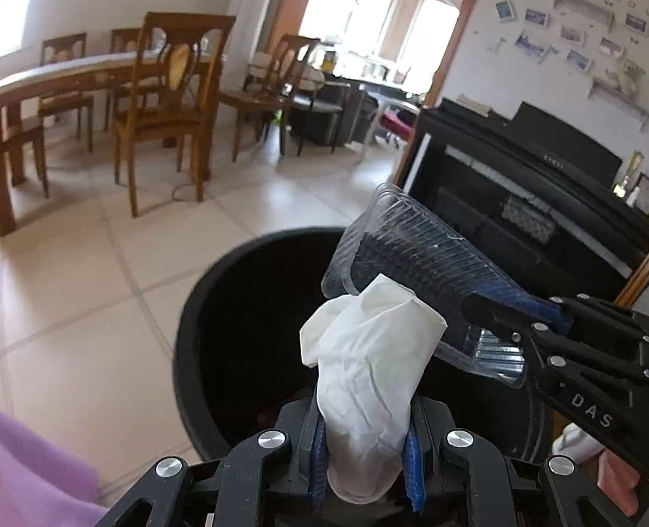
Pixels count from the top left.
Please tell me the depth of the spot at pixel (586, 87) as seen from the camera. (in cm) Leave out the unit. 125.0
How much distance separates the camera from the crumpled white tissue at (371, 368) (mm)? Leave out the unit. 87
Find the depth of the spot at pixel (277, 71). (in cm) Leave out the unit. 227.6
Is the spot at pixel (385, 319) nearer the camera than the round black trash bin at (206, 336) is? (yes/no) Yes
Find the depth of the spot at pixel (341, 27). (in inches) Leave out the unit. 128.6
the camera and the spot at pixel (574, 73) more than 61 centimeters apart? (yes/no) Yes
